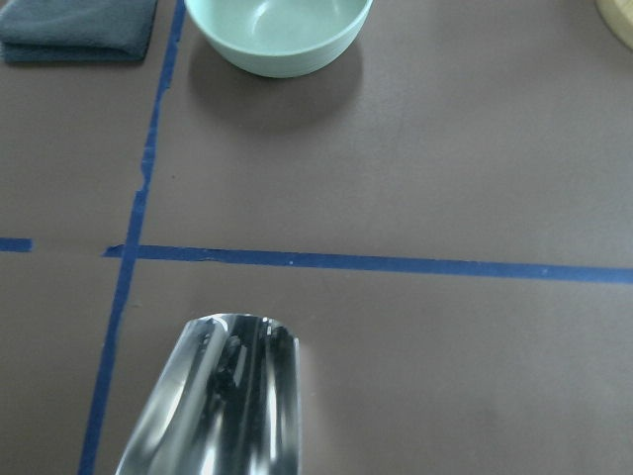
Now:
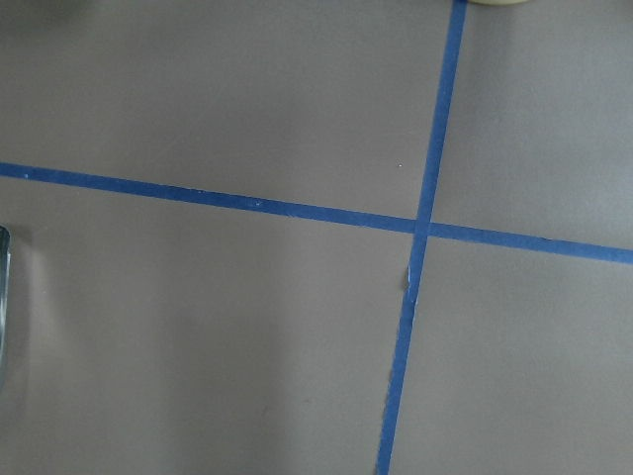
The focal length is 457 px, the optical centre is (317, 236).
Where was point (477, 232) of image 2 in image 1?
out of view
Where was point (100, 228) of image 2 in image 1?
[374, 312]
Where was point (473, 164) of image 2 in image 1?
out of view
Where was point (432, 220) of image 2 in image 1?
out of view
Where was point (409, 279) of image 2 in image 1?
out of view
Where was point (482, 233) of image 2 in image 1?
out of view
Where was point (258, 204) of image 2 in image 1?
[545, 271]
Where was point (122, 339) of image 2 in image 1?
[412, 447]
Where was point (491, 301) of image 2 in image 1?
out of view
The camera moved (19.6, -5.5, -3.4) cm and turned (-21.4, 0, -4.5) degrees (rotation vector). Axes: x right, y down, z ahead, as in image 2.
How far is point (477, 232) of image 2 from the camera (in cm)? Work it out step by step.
Same point in image 1: out of view, so can't triangulate
Depth by eye ≈ 32.5 cm
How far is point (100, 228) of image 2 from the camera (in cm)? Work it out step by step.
Same point in image 1: (374, 312)
Lens distortion: small
Without the rotation = (374, 312) rotated by (21.4, 0, 4.5) degrees = (375, 144)
Parallax in x = 375 − 100 = 275 px
Pixels from centre = 375 − 317 = 58 px
Depth = (focal length × move right − pixels from centre × move ahead) ÷ parallax = (457 × 19.6 − 58 × (-3.4)) ÷ 275 = (8957.2 − (-197.2)) ÷ 275 = 9154.4 ÷ 275 = 33.3 cm
